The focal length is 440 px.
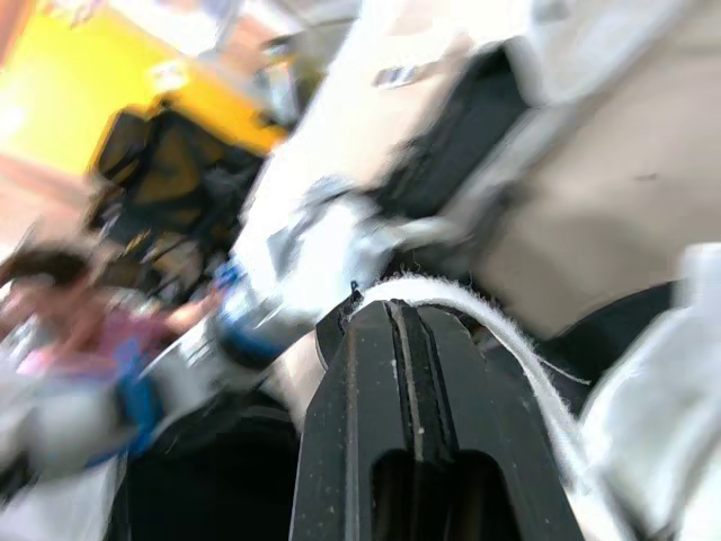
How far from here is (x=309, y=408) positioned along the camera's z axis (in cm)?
6.5

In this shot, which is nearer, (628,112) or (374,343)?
(374,343)

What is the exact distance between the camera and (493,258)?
0.879ft

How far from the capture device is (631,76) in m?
0.230

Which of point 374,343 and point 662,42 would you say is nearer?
point 374,343

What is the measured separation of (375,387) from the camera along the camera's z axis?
0.208 feet

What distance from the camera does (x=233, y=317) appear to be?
0.277 m

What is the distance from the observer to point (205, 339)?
295 millimetres

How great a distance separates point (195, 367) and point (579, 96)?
0.289 metres

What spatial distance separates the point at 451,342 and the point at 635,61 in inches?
9.18

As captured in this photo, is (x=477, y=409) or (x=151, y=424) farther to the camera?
(x=151, y=424)

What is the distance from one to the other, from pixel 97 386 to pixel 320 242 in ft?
0.773

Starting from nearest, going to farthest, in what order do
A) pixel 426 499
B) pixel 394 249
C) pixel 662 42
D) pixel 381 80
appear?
pixel 426 499
pixel 394 249
pixel 662 42
pixel 381 80

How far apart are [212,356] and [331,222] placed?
6.94 inches

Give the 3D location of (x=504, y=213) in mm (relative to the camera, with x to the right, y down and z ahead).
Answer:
(89, -38, 269)

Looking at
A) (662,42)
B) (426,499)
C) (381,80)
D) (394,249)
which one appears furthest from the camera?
(381,80)

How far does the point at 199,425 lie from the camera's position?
1.029 ft

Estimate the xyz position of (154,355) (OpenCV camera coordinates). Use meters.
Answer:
(-0.162, 0.064, 0.343)

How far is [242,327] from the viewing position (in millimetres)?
276

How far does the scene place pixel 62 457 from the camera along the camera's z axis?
0.865 ft

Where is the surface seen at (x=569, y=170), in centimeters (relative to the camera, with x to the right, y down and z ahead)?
(11.9, -5.9, 24.7)

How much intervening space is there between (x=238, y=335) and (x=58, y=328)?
820mm

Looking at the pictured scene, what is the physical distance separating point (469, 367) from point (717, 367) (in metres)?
0.126
